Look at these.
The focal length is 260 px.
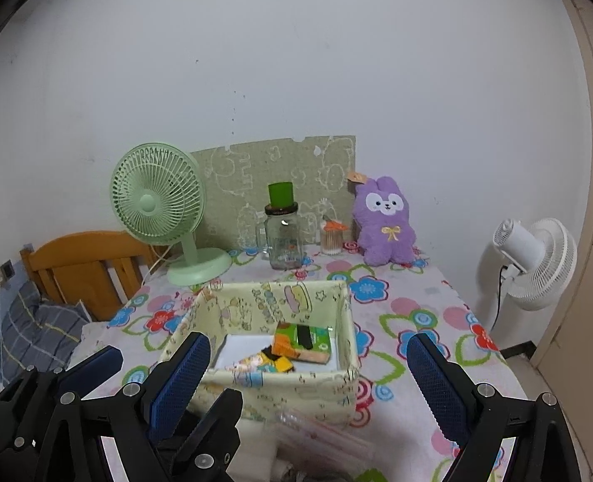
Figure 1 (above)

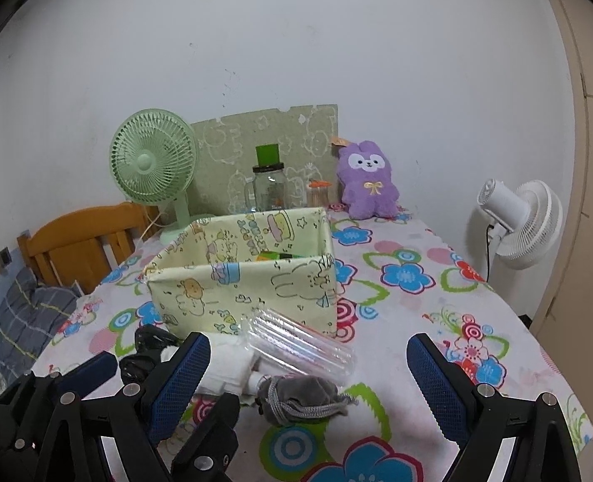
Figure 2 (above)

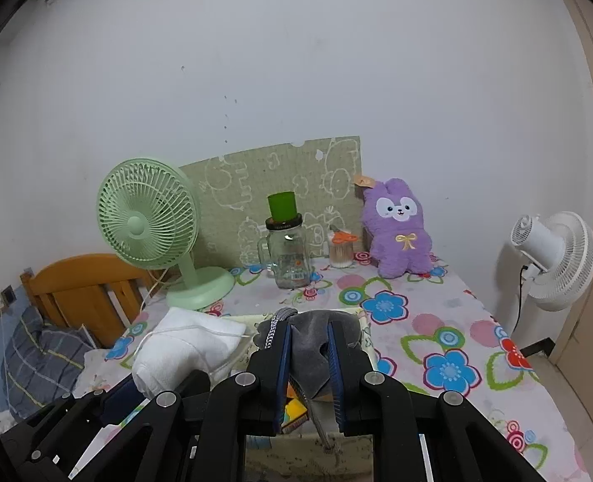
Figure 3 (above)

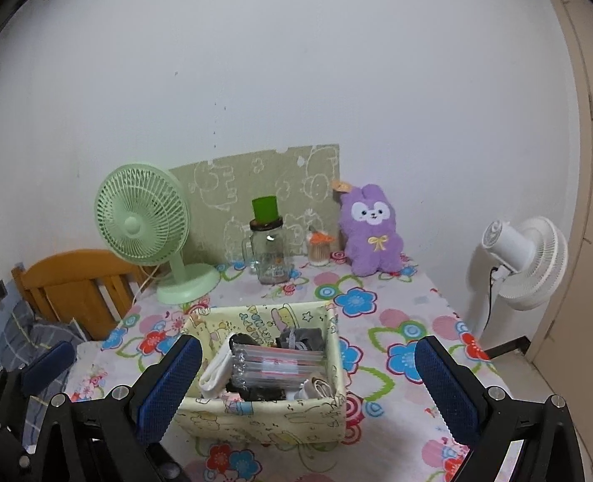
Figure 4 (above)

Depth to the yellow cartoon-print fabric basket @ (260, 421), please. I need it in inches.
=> 7.8
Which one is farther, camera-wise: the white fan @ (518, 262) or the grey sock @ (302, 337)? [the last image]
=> white fan
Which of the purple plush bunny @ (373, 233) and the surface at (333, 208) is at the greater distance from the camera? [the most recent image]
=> surface at (333, 208)
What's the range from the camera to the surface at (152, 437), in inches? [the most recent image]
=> 2.3
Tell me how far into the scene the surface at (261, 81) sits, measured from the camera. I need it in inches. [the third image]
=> 19.7
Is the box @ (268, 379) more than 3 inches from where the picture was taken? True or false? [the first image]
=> true
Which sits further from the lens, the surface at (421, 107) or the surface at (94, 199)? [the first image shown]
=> surface at (94, 199)
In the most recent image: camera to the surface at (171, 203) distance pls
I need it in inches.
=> 16.9
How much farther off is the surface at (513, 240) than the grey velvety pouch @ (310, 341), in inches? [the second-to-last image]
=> 15.3
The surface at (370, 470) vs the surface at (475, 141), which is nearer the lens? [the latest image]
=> surface at (370, 470)
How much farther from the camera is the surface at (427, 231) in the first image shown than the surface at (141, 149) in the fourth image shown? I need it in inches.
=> 3.8
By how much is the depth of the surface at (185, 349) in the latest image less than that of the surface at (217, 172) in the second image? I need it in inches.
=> 23.2
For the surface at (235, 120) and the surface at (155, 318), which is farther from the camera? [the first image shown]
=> surface at (235, 120)
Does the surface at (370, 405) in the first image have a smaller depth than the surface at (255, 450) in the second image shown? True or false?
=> false
